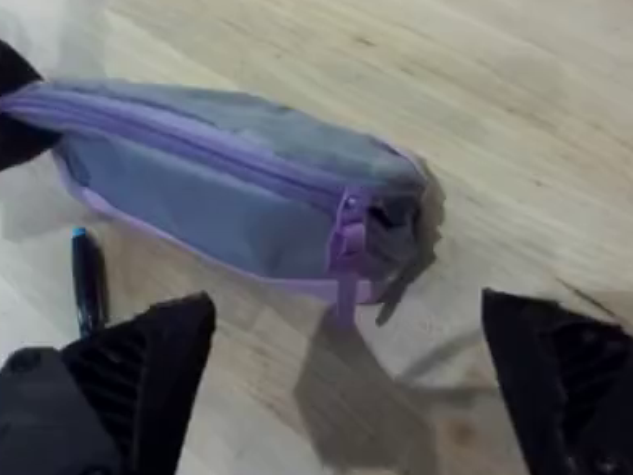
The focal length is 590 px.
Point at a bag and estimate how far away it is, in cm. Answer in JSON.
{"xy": [281, 192], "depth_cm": 21.9}
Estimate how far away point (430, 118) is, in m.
0.30
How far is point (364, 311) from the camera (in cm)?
30.0
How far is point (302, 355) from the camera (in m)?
0.31
